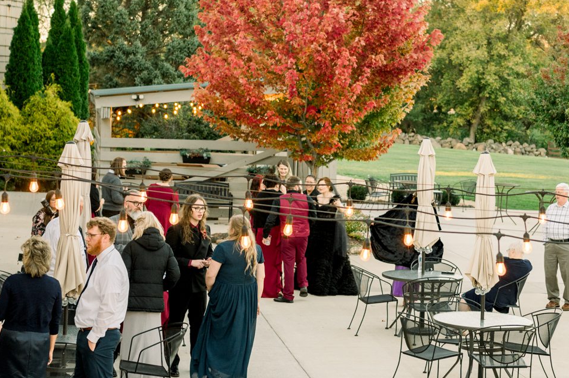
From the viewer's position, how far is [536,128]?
30337mm

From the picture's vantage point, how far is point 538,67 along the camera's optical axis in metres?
45.2

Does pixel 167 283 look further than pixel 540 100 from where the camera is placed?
No

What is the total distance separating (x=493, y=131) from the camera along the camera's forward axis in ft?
168

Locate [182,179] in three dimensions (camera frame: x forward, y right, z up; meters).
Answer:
(23.11, -2.34, 0.23)

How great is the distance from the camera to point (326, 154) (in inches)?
750

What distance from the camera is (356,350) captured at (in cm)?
1183

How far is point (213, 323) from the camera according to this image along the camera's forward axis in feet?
32.8

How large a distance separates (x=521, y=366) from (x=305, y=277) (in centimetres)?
537

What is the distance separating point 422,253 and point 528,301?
11.3ft

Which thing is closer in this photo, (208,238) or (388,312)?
(208,238)

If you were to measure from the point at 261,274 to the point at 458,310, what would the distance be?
3067 mm

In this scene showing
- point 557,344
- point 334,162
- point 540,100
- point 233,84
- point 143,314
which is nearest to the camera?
point 143,314

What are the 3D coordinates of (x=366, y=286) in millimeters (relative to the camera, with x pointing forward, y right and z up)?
(15105, 1257, -1488)

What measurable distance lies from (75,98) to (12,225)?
9.47m

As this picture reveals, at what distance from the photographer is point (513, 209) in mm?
31507

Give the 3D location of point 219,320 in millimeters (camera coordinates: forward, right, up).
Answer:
(9959, -640, -1306)

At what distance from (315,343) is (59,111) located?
14346 mm

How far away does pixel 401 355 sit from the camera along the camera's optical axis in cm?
1112

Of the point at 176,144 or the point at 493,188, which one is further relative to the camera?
the point at 176,144

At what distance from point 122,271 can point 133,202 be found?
224 cm

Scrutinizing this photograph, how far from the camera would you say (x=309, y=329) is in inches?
509

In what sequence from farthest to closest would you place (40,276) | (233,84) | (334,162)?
1. (334,162)
2. (233,84)
3. (40,276)
